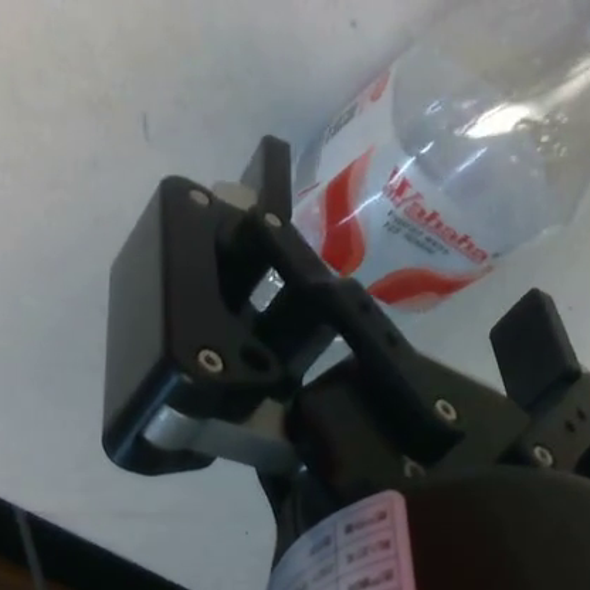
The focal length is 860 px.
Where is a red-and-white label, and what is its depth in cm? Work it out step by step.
Pixel: (373, 216)
Endpoints: (333, 124), (436, 304)
Apparent size = sqrt((436 - 333)**2 + (304 - 124)**2) = 207 px
Real size ~ 6.4 cm
Distance from the camera = focal length * real size / apparent size = 860 * 6.4 / 207 = 26.6 cm
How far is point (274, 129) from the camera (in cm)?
29.5
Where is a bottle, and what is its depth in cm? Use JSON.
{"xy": [468, 149], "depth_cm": 22.5}
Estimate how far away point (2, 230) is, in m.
0.350
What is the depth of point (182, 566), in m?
0.693
